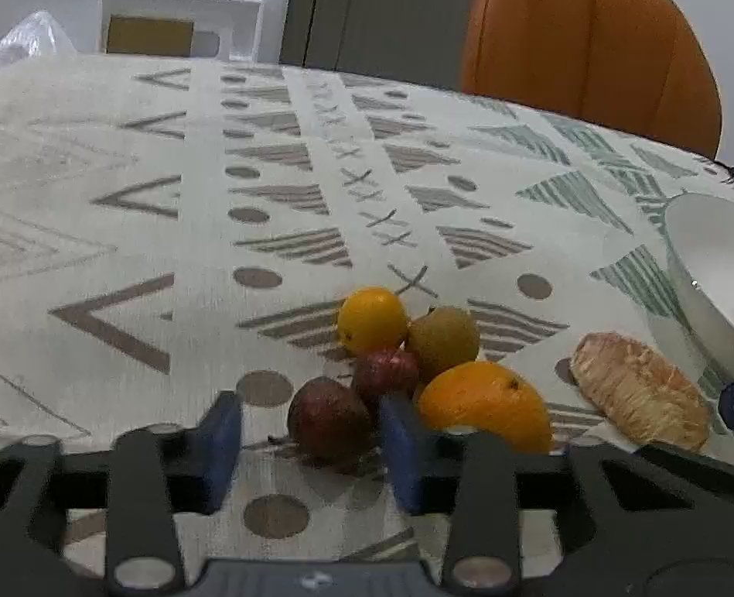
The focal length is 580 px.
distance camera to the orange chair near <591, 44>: 0.718 m
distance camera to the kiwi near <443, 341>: 0.193 m
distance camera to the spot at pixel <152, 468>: 0.084 m
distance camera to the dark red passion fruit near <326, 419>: 0.160 m
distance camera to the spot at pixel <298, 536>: 0.147 m
